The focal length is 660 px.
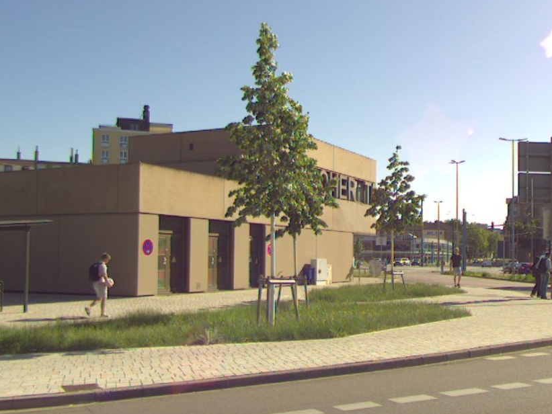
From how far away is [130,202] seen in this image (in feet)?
78.5

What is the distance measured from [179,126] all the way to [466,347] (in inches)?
1047

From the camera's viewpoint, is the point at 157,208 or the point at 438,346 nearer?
the point at 438,346

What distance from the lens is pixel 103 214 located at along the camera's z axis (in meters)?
24.6

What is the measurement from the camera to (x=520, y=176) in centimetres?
2560

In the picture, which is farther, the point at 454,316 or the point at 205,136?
the point at 205,136

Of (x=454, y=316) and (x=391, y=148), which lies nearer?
(x=454, y=316)

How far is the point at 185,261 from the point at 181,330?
13.7 m

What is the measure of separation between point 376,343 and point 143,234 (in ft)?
50.3

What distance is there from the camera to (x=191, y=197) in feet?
87.2

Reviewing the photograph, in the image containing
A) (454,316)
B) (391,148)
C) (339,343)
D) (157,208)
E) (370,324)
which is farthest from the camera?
(391,148)

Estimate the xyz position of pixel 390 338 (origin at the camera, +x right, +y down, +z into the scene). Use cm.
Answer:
(194, 214, 1099)

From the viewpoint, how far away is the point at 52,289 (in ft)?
83.7

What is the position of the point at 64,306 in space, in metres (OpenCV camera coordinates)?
(-6.05, 2.78, 19.88)

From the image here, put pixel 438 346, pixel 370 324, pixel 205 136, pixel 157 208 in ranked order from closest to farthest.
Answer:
pixel 438 346, pixel 370 324, pixel 157 208, pixel 205 136

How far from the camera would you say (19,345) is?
11.2m

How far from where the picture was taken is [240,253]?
2945cm

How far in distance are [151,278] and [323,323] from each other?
1312 cm

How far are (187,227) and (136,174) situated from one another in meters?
3.26

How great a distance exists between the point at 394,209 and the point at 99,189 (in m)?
11.2

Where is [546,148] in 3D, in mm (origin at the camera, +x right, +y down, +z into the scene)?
(10746, -2247, 25420)

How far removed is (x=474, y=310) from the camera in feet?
55.9

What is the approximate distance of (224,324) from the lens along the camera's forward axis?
41.1ft
